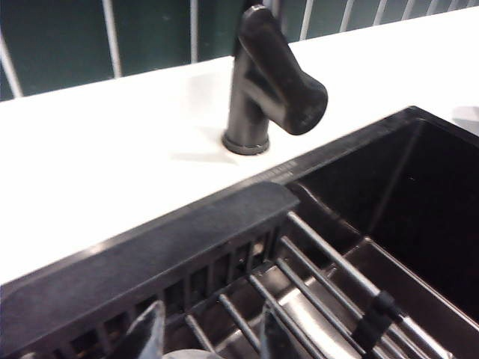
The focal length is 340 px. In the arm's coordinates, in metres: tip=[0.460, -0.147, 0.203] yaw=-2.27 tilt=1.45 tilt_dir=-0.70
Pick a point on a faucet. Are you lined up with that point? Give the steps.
Faucet: pixel (258, 97)
Going straight down, the gripper lands: below the image
Offset right in the image ~ 0.016 m
Offset up in the image ~ 0.204 m
Image right, in the arm's axes = (cos(yaw), sin(yaw)) = (cos(-2.27), sin(-2.27)) = (-0.644, -0.765)
Image up, in the arm's axes = (-sin(yaw), cos(yaw)) = (0.765, -0.644)
Move = offset right * image right + offset up * image up = 0.016 * (-0.644, -0.765) + 0.204 * (0.765, -0.644) = (0.146, -0.144) m
New position = tip + move = (0.460, -0.147) + (0.146, -0.144) = (0.606, -0.291) m
Distance to move = sqrt(0.146**2 + (-0.144)**2) = 0.205 m
Lined up (within 0.02 m)? 0.205 >= 0.02, so no
